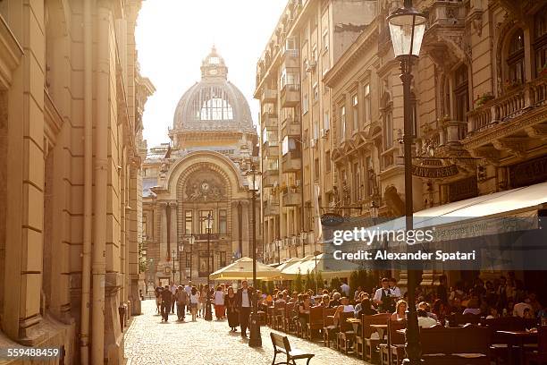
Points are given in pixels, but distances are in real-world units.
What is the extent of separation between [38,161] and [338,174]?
32206 mm

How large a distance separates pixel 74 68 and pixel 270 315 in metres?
21.0

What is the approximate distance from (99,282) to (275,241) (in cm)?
4758

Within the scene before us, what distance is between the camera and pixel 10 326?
8.44 meters

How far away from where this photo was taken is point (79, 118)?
14070 mm

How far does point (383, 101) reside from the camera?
103ft

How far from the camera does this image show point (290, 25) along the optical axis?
182ft

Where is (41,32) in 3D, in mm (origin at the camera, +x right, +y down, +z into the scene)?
(-2464, -1590, 9656)

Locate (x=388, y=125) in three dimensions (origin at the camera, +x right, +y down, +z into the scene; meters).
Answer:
(3.90, -1.92, 30.83)

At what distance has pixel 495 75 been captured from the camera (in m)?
22.2

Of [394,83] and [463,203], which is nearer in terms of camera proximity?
[463,203]

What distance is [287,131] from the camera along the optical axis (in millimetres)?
54625

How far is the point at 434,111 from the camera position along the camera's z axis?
26.6 metres

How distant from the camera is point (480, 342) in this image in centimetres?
1321

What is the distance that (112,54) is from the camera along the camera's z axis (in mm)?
16516

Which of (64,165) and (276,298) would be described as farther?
(276,298)

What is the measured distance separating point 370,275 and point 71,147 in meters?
19.7

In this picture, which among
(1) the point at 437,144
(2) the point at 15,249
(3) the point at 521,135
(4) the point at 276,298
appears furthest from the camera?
(4) the point at 276,298

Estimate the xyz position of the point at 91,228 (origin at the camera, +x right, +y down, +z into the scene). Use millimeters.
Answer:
(-2847, 720, 14227)

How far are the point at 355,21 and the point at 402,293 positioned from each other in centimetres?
1979

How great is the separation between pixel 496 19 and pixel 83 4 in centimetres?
1149

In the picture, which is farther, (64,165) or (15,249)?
(64,165)

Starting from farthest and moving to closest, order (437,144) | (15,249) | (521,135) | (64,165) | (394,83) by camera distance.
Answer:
(394,83), (437,144), (521,135), (64,165), (15,249)
